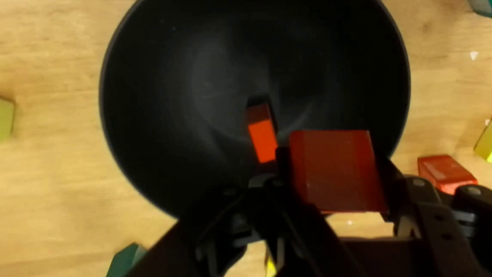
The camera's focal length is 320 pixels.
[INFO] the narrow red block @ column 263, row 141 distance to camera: 22.1 centimetres
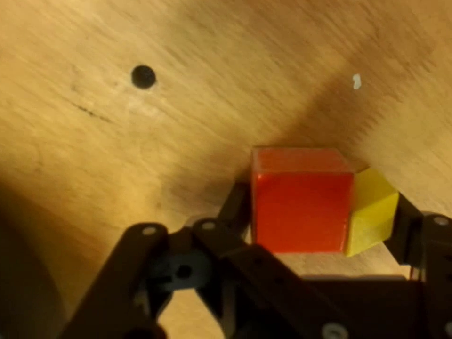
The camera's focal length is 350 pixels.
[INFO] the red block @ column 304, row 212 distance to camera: 13.3 centimetres
